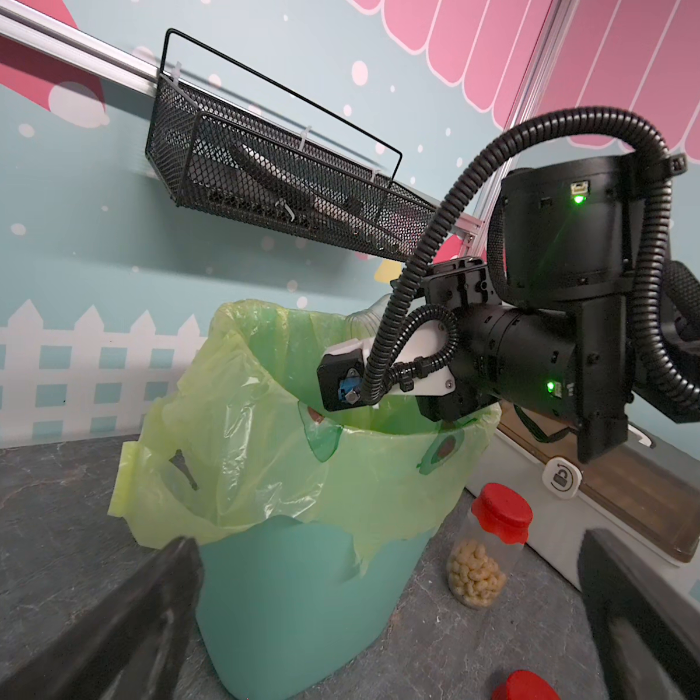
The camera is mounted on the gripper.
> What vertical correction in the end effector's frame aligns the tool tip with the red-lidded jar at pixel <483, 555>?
down by 33.6 centimetres
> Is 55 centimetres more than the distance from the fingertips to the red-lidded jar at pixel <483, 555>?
yep
